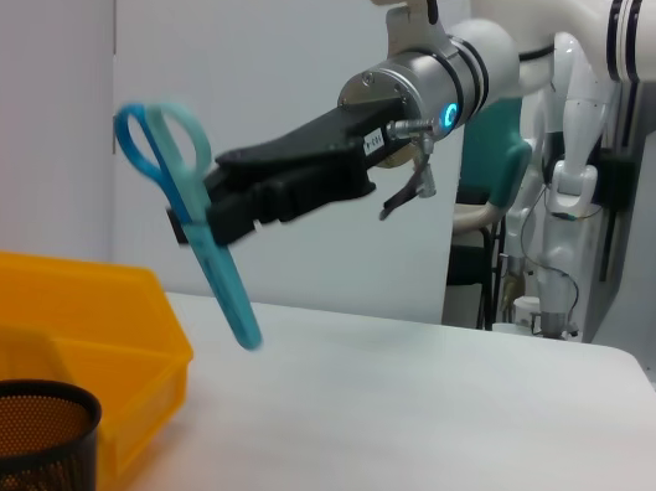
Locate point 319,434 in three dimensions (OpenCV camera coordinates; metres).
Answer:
(-0.007, 0.144, 0.574)

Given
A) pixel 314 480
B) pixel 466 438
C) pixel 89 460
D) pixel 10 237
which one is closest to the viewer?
pixel 89 460

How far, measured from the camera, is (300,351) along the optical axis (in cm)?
74.1

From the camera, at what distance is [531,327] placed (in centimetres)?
212.5

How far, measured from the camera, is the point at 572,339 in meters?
2.041

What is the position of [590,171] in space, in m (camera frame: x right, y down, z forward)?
(0.642, -0.181, 1.876)

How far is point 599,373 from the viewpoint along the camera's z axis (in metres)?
0.737

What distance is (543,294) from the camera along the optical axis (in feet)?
6.266

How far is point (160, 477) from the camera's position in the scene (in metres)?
0.499

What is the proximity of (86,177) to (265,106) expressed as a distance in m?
0.213

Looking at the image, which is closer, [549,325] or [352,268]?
[352,268]

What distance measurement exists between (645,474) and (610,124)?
1.578 metres

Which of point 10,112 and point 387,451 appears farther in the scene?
point 10,112

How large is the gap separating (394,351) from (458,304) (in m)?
1.541

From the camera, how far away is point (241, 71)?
2.741 feet

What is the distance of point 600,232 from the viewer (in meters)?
2.066

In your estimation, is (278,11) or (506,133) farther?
(506,133)

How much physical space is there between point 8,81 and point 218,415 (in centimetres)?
34.5

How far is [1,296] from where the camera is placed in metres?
0.567

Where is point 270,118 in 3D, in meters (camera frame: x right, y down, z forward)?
(-0.064, -0.143, 0.845)

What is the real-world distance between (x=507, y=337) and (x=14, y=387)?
1.836ft

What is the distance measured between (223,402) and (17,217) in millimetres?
270

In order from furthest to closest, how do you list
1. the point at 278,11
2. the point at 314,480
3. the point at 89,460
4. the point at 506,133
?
the point at 506,133 > the point at 278,11 > the point at 314,480 > the point at 89,460
